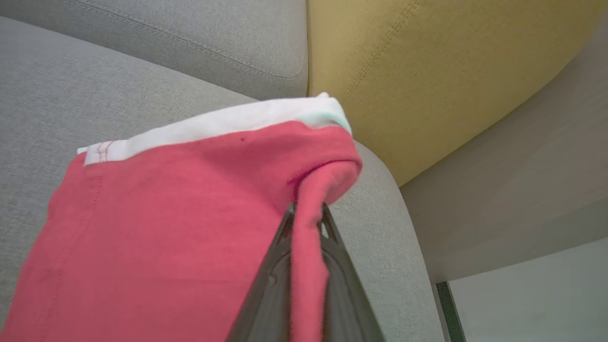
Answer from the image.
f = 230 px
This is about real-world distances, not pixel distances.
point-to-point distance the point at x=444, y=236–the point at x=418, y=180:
14.1 cm.
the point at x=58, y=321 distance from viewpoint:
11.3 cm.
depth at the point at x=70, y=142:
15.7 cm.
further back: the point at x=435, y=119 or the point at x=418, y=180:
The point at x=418, y=180.
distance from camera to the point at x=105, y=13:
29.7 cm.
